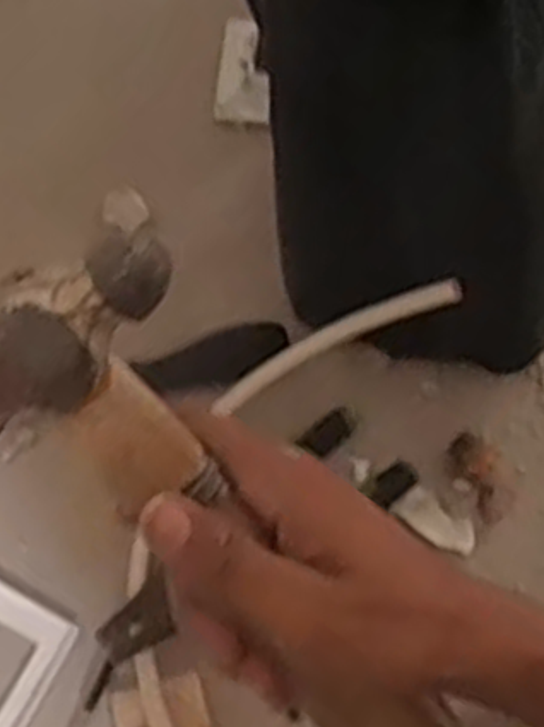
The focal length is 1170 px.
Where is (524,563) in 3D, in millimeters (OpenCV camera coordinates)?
(143, 112, 675)

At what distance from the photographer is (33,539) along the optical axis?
0.675 meters

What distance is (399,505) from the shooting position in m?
0.672

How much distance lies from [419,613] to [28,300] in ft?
0.534

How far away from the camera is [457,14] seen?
0.481 metres

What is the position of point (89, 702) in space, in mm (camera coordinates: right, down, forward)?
(-98, 182, 645)

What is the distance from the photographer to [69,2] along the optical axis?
0.855 meters

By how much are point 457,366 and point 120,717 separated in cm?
27.7

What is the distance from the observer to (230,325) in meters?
0.743

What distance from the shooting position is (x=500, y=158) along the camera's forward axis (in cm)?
55.0

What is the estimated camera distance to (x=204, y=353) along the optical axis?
71.1 centimetres

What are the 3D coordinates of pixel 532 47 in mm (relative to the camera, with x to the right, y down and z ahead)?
(111, -135, 489)

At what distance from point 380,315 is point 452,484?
0.392 ft

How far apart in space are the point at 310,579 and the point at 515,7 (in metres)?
0.251

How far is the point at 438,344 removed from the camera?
0.689 meters

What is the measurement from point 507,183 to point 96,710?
35.3 centimetres

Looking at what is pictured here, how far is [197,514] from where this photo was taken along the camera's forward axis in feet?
1.255
